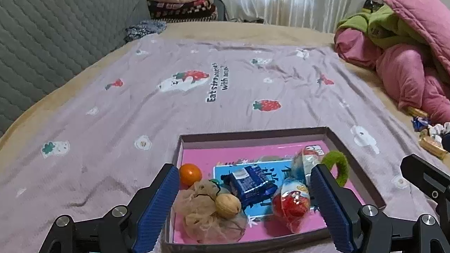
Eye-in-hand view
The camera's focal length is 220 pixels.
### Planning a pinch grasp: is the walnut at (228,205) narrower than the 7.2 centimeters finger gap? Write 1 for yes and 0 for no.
1

